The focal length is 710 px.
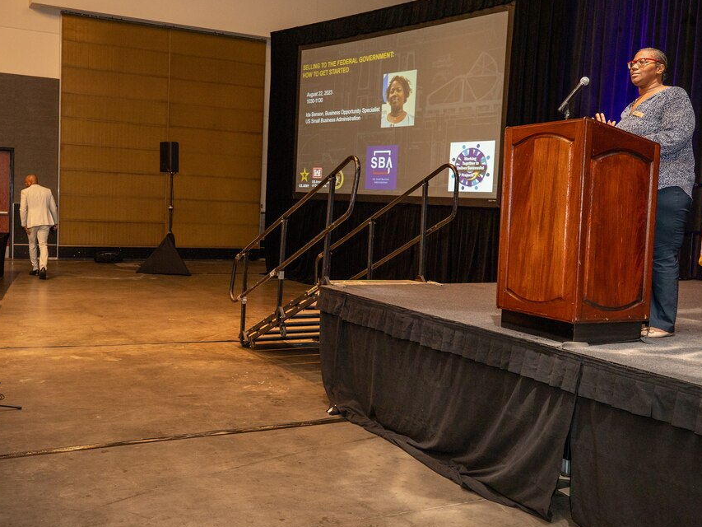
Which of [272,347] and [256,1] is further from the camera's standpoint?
[256,1]

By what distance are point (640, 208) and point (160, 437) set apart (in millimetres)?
2618

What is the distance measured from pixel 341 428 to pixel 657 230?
1.99m

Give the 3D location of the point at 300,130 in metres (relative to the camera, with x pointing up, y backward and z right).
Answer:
(2.20, -11.65, -0.83)

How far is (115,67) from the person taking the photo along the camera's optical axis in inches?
509

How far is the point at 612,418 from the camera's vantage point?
2.63 m

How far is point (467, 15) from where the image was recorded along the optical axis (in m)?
9.16

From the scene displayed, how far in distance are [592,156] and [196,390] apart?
3.07m

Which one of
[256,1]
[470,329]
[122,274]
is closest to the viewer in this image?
[470,329]

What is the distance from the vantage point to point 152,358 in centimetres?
561

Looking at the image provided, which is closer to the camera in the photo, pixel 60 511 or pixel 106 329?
pixel 60 511

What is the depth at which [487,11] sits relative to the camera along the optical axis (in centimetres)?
894

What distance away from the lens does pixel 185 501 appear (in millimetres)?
2945

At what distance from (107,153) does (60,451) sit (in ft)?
34.7

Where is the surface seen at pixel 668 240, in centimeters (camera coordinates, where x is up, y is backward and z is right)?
(10, -320, 141)

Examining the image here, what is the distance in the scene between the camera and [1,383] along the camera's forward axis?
4.61 metres

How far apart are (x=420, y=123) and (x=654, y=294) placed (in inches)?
264

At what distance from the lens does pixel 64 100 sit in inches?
497

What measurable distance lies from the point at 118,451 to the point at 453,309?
6.26ft

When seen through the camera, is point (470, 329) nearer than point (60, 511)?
No

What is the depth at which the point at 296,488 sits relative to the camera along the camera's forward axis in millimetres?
3140

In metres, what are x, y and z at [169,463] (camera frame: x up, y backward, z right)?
(-0.96, -3.38, -0.88)

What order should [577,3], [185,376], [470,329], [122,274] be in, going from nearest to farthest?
[470,329] → [185,376] → [577,3] → [122,274]
